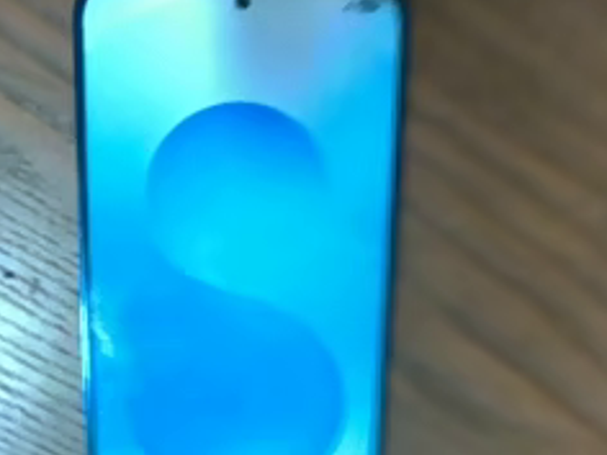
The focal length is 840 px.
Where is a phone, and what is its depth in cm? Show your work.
Location: (243, 73)
Edge pixels: (83, 282), (389, 282)
Size in pixels = 389 - 83 = 306 px
Physical size ~ 7.5 cm
Depth = focal length * physical size / size in pixels = 840 * 7.5 / 306 = 20.6 cm
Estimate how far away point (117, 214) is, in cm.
19.9
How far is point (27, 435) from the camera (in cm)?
22.1
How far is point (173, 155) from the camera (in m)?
0.196
